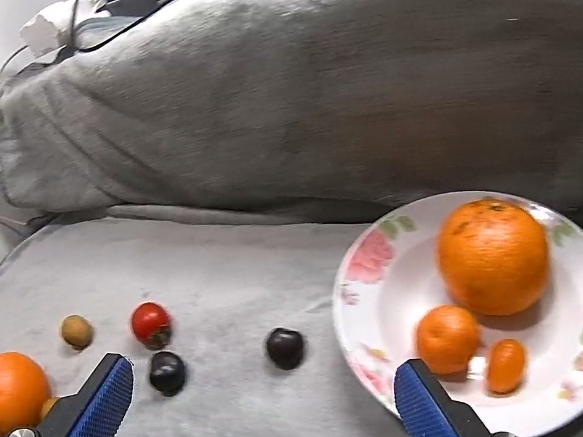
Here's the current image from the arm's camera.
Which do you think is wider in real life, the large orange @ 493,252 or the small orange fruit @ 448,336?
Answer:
large orange
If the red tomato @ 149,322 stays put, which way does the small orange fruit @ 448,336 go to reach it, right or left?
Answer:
left
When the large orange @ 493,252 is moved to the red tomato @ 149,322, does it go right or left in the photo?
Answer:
left
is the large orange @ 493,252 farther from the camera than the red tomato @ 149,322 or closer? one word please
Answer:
closer
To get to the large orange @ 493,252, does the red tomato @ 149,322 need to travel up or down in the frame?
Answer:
up
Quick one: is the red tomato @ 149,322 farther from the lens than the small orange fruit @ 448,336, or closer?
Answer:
farther
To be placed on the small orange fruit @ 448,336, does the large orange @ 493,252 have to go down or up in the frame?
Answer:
down
